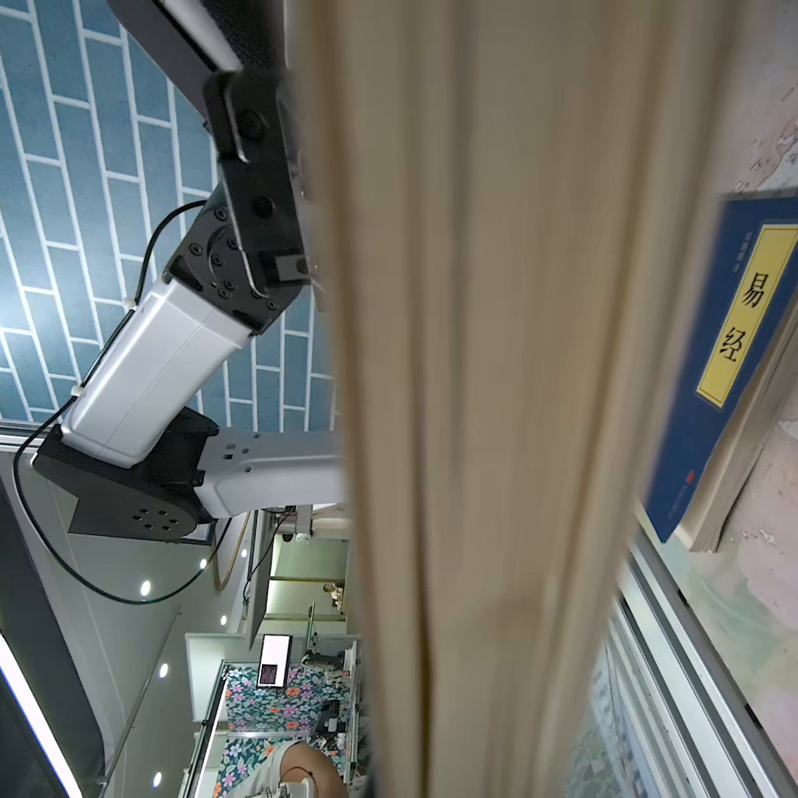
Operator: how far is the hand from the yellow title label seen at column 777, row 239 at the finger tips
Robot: 263 millimetres
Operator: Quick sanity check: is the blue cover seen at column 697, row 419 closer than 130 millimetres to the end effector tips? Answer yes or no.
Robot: no
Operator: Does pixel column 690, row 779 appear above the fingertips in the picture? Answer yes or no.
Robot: no
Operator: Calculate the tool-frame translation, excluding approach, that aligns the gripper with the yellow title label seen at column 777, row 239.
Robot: right: 176 millimetres; up: 60 millimetres
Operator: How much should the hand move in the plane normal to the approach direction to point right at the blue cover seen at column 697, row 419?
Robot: right: 153 millimetres; down: 36 millimetres
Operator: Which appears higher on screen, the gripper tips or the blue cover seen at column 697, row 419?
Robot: the blue cover seen at column 697, row 419
